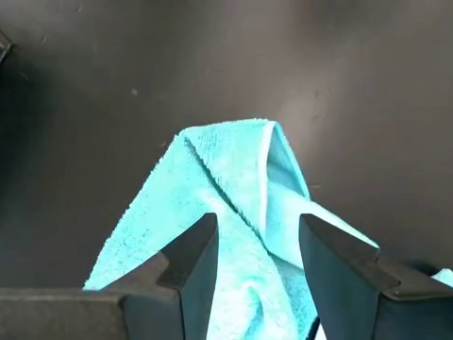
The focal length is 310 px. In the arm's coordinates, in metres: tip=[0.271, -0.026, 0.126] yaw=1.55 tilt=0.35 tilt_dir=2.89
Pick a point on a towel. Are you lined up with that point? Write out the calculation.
Towel: pixel (231, 161)
Where the gripper would land: (234, 200)
Error right in the image ~ -0.003 m
Error up in the image ~ 0.027 m
Image right, in the arm's axes = (cos(yaw), sin(yaw)) = (cos(1.55), sin(1.55)) = (0.021, 1.000)
Image up, in the arm's axes = (-sin(yaw), cos(yaw)) = (-1.000, 0.021)
Move = error right * image right + error up * image up = -0.003 * (0.021, 1.000) + 0.027 * (-1.000, 0.021) = (-0.027, -0.002) m
New position = tip + move = (0.271, -0.026) + (-0.027, -0.002) = (0.244, -0.028) m
Length of the move = sqrt((-0.027)**2 + (-0.002)**2) = 0.027 m
Lined up (within 0.02 m)? 0.027 >= 0.02, so no
